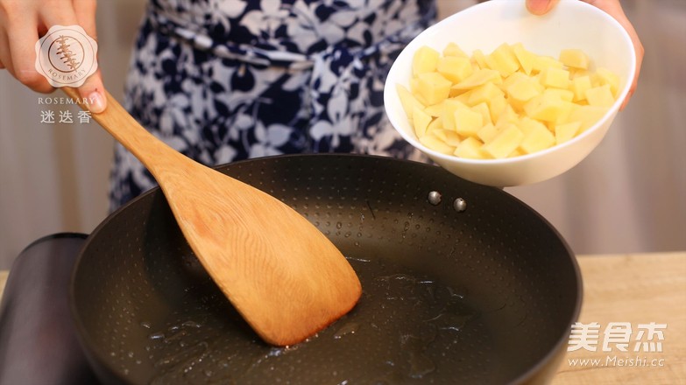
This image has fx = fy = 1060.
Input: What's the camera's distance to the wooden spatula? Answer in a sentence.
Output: The camera is 679mm from the wooden spatula.
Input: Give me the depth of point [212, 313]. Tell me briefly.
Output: Estimated at 685mm.
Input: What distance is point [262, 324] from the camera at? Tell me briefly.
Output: Approximately 649mm.
